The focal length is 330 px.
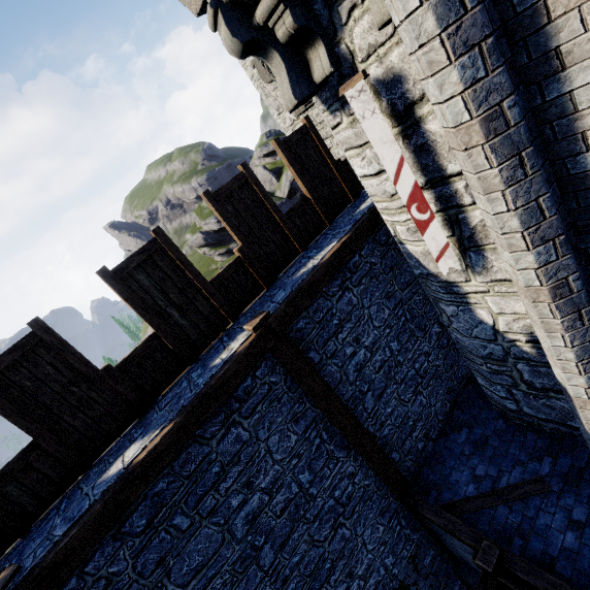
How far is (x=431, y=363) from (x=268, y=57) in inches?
258

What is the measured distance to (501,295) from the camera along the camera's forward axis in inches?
188

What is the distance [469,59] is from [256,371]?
443 centimetres

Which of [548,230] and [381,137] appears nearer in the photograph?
[548,230]

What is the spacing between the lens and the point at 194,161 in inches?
2955

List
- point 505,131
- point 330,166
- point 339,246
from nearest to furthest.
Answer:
point 505,131, point 339,246, point 330,166

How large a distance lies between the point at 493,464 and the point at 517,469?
0.39m

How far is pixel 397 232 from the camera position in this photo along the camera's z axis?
17.7 feet

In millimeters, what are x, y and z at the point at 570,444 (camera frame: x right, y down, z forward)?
(4884, 2636, 5963)

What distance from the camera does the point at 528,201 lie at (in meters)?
3.17

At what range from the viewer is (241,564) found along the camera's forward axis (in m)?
4.97

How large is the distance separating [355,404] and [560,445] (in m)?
3.71

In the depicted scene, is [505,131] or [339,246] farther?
[339,246]

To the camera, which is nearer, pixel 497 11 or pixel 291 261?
pixel 497 11

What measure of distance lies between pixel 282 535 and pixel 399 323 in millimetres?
4321

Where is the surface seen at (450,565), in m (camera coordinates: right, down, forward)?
(3.57, 6.23, 7.75)

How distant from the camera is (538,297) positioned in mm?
3730

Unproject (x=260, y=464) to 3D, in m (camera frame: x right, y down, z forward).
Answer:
(-0.54, 2.62, 5.15)

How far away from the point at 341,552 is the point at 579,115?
7.12 metres

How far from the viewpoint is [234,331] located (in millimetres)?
5533

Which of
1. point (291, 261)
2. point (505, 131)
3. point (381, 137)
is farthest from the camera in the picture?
point (291, 261)

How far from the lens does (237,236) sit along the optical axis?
19.5 ft

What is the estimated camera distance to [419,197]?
13.7 ft
